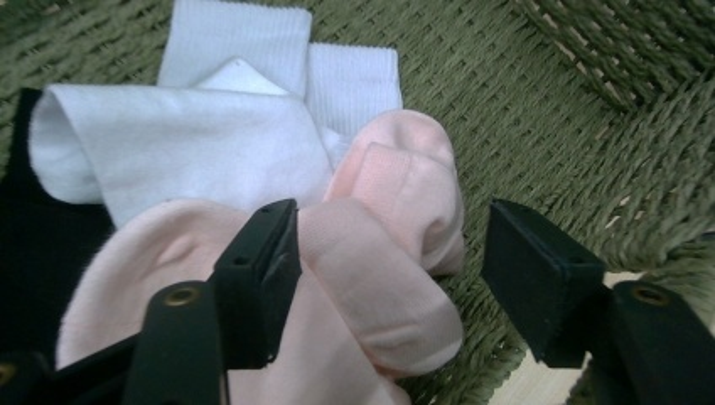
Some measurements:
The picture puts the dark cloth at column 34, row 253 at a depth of 125mm.
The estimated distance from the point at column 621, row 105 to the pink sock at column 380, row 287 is 210mm.
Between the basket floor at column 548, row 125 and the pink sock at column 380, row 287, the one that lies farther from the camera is the basket floor.
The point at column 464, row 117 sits 211mm from the camera.
